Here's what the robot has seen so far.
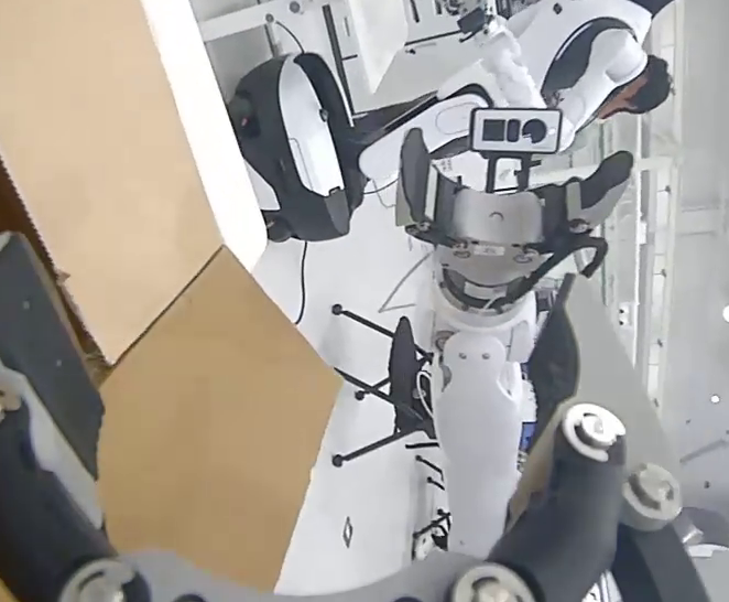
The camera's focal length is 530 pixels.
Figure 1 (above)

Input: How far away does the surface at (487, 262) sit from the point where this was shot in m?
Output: 0.37
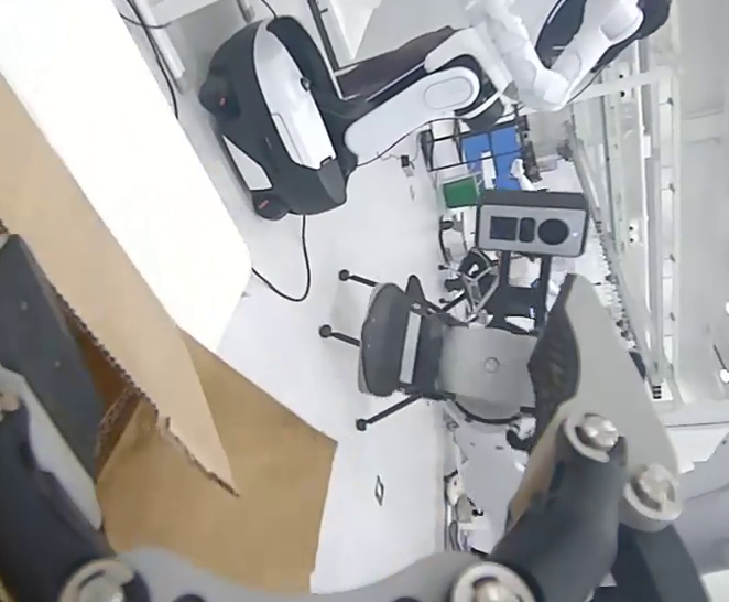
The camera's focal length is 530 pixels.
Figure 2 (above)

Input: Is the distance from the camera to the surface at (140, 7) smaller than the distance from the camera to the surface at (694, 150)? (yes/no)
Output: yes
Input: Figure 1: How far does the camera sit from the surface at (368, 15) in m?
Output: 1.49
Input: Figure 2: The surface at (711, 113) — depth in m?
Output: 5.86
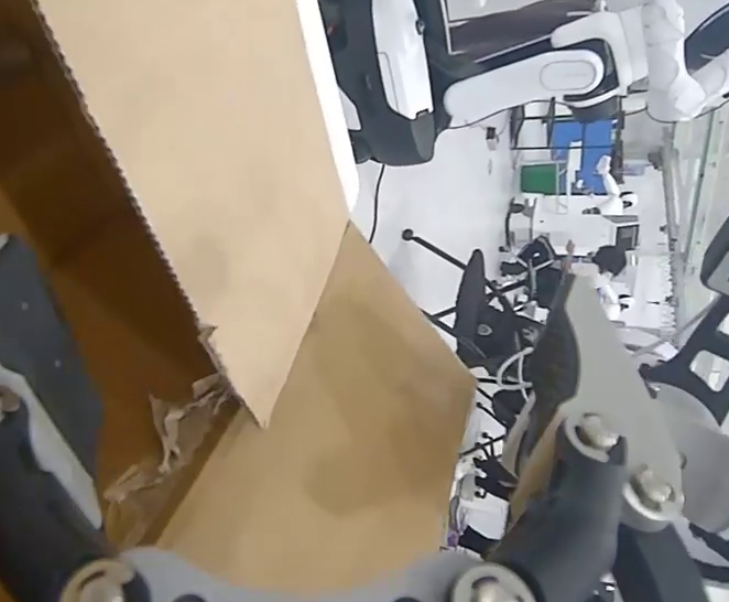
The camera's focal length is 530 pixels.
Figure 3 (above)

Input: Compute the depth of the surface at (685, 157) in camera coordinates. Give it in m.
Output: 5.89
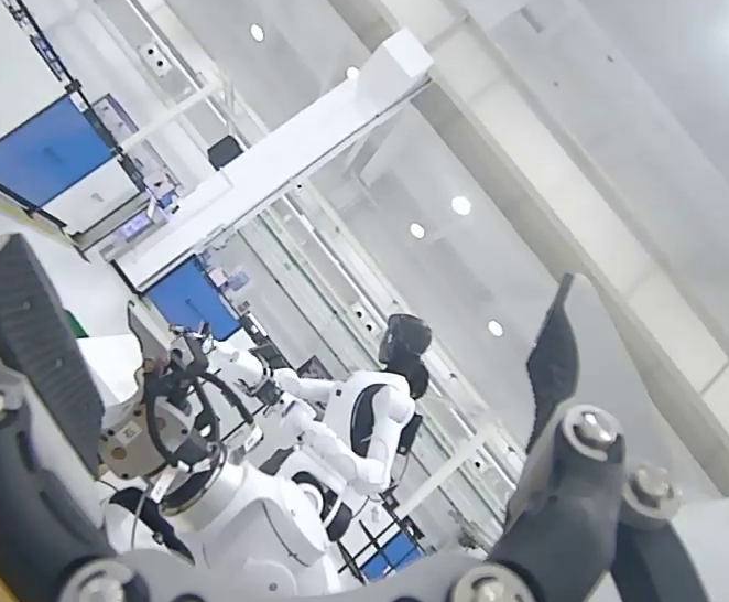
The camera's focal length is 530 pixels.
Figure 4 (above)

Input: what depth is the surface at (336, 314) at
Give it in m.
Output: 7.19
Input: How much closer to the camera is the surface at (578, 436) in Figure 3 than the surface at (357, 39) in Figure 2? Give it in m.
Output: 1.36
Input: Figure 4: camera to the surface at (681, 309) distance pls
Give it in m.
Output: 4.98
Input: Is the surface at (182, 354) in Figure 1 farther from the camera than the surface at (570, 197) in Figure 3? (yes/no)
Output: no
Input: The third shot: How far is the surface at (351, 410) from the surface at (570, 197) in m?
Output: 5.54
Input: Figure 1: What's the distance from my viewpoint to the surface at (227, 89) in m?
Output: 1.90
